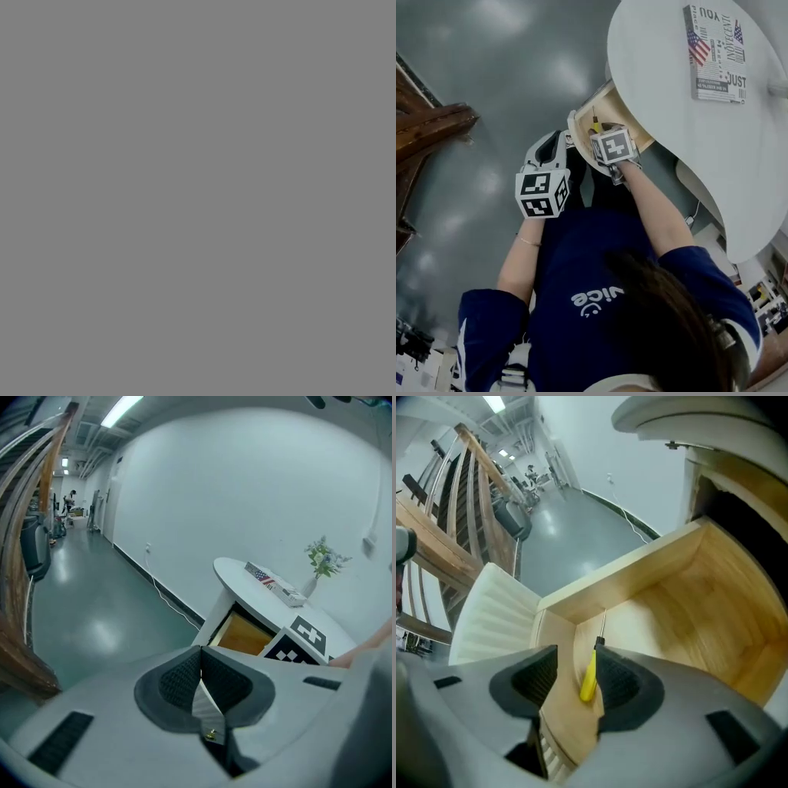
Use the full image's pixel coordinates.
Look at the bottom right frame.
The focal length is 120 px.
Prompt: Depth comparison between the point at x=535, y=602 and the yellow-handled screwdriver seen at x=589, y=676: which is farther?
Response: the yellow-handled screwdriver seen at x=589, y=676

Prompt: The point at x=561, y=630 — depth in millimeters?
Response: about 158 mm

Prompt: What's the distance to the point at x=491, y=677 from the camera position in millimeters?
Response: about 38 mm

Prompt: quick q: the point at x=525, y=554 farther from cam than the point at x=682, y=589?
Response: yes

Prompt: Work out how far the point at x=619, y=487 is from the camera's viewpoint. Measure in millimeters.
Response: about 872 mm

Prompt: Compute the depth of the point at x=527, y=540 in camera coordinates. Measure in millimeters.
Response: about 1507 mm

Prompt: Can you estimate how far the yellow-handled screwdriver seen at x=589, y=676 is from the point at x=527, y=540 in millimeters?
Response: about 1905 mm

